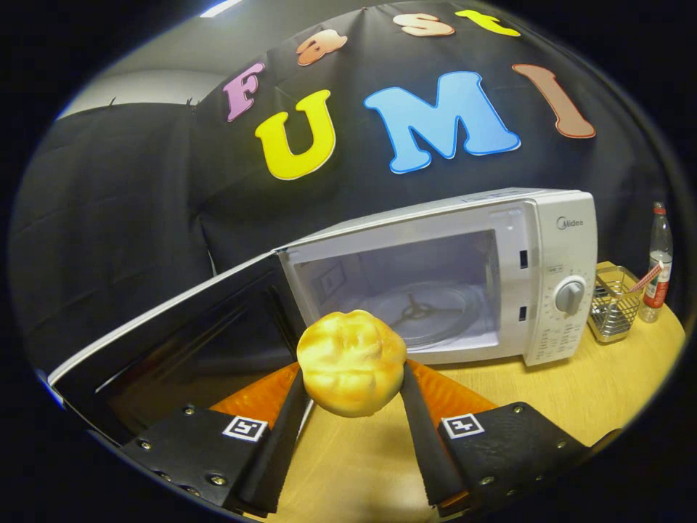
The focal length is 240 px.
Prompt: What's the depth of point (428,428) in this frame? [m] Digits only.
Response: 0.062

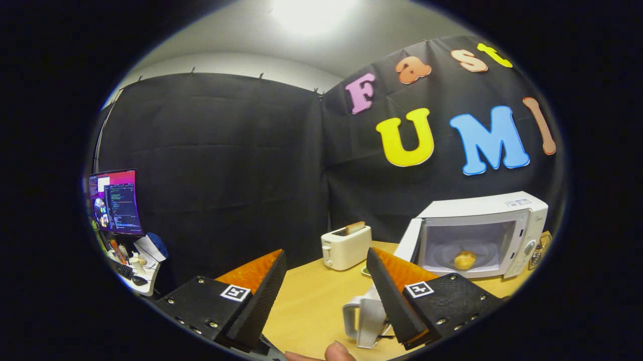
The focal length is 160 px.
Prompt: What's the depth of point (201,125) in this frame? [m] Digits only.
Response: 0.650

